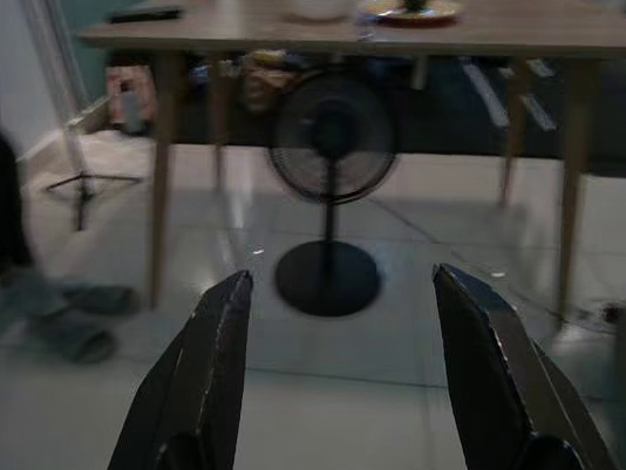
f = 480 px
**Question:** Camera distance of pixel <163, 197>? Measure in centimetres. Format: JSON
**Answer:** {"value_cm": 106.9}

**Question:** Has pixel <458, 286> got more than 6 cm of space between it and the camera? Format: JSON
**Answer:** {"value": true}

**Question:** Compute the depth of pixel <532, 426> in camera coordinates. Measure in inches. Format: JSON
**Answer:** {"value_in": 2.6}

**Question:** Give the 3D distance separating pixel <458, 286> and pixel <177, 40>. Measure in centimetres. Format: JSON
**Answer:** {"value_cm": 88.5}

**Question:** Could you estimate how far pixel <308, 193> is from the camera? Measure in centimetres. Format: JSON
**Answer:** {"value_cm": 107.2}

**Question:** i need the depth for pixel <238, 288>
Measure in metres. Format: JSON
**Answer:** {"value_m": 0.095}

